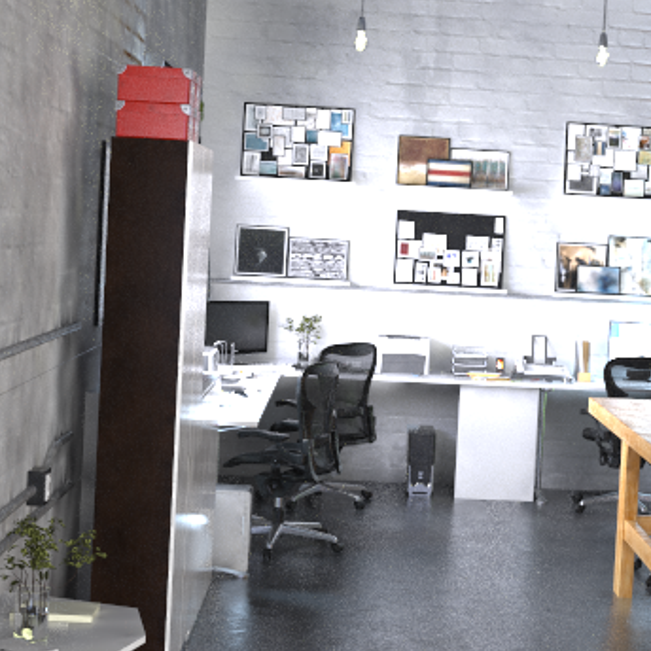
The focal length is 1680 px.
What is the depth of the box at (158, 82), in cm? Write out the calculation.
Opposite edges: (117, 82), (200, 88)
Actual span ≈ 30.3 cm
Span in the image = √((200 − 117)² + (88 − 82)²) = 83 px
Distance from the camera = focal length × actual span / span in the image = 1680 × 30.3 / 83 = 613.3 cm
